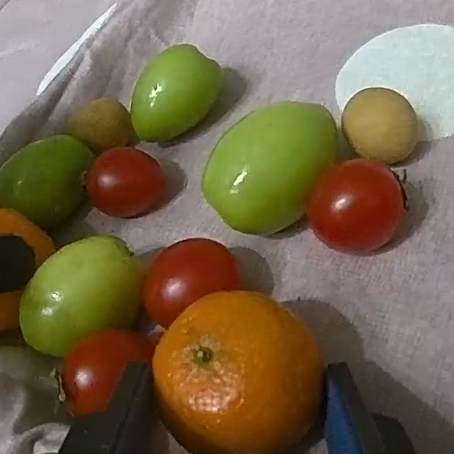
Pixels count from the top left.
**Question:** Looking at this picture, how long is the green fruit near (x=263, y=168)?
(a) 25 millimeters
(b) 46 millimeters
**Answer:** b

